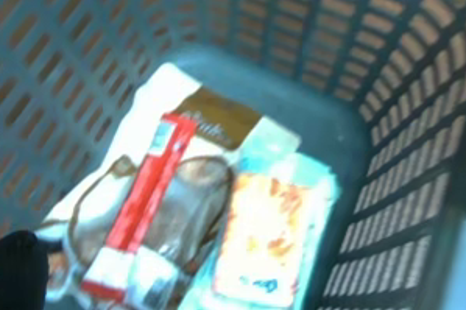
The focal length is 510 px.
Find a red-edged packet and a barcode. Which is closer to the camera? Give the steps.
Red-edged packet: pixel (106, 276), depth ~ 38.2 cm
Barcode: pixel (162, 136), depth ~ 45.0 cm
Depths: 38.2 < 45.0
Closer: red-edged packet
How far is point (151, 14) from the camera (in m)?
0.44
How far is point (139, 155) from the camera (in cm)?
45.8
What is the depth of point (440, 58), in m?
0.37
